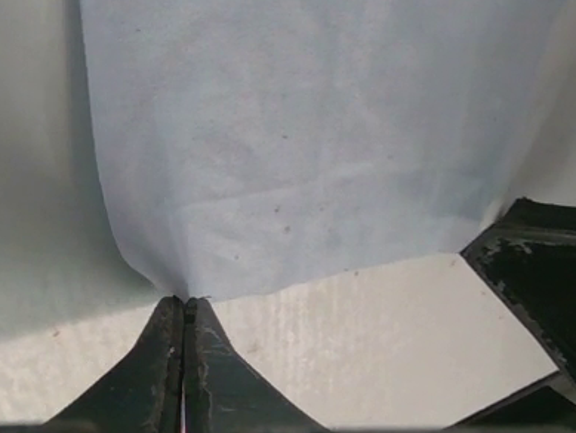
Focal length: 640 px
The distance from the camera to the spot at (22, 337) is 13.6 centimetres.
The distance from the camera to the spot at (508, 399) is 28.9 centimetres.
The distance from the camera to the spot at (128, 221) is 13.9 centimetres.
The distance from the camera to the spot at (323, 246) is 17.9 centimetres.
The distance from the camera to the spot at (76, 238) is 13.3 centimetres.
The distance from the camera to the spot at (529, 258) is 18.4 centimetres.
